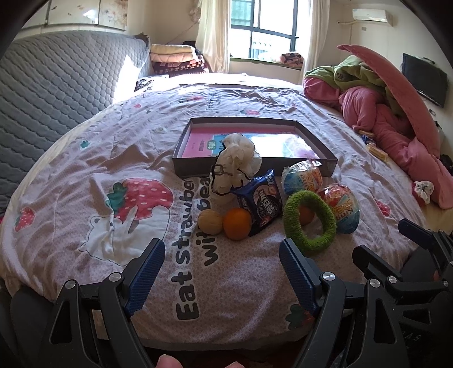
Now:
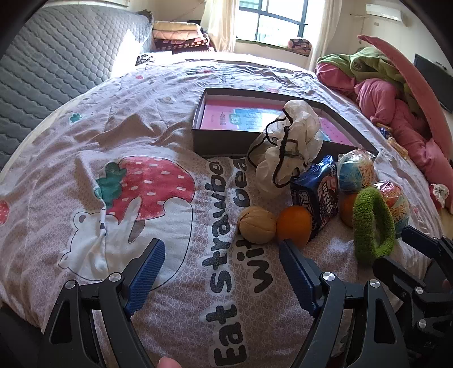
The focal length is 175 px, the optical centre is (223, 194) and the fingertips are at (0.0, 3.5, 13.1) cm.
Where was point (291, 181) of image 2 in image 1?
[232, 191]
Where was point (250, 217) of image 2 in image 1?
[202, 215]
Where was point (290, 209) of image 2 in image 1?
[232, 210]
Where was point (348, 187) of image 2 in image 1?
[291, 192]
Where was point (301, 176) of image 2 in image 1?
[243, 186]
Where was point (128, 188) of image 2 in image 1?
[129, 200]
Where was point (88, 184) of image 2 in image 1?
[101, 198]
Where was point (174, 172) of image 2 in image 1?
[159, 189]
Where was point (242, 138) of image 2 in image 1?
[208, 162]
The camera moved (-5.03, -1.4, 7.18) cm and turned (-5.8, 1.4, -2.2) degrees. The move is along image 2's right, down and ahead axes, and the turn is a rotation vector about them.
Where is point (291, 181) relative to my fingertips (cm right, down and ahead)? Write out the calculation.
Same point in image 1: (232, 191)
Lens distortion: small
Corrected for the turn = (232, 191) rotated by (5.8, -1.4, 2.2) degrees = (228, 173)
Parallax in x = 228 − 291 = -63 px
Pixels from centre = 228 − 223 = 5 px
Depth = (focal length × move right − pixels from centre × move ahead) ÷ parallax = (175 × (-5.03) − 5 × 7.18) ÷ (-63) = (-880.25 − 35.9) ÷ (-63) = -916.15 ÷ (-63) = 14.5 cm
Right of the camera ≈ 5.9 cm
Down from the camera ≈ -1.1 cm
Offset = (right, down, depth) − fingertips = (5.9, -1.1, 14.5) − (0.0, 3.5, 13.1) = (5.9, -4.6, 1.4) cm
Would closing now pinch that exact spot? no
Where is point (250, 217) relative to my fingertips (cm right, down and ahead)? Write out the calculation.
Same point in image 1: (202, 215)
Lens distortion: small
Corrected for the turn = (202, 215) rotated by (5.8, -1.4, 2.2) degrees = (197, 196)
Parallax in x = 197 − 250 = -53 px
Pixels from centre = 197 − 223 = -26 px
Depth = (focal length × move right − pixels from centre × move ahead) ÷ parallax = (175 × (-5.03) − (-26) × 7.18) ÷ (-53) = (-880.25 − (-186.68)) ÷ (-53) = -693.57 ÷ (-53) = 13.1 cm
Right of the camera = (x − centre x) × depth ÷ focal length = (250 − 223) × 13.1 ÷ 175 = 2.0 cm
Down from the camera = (y − centre y) × depth ÷ focal length = (217 − 194) × 13.1 ÷ 175 = 1.7 cm
Offset = (right, down, depth) − fingertips = (2.0, 1.7, 13.1) − (0.0, 3.5, 13.1) = (2.0, -1.8, 0.0) cm
Would closing now pinch that exact spot? maybe
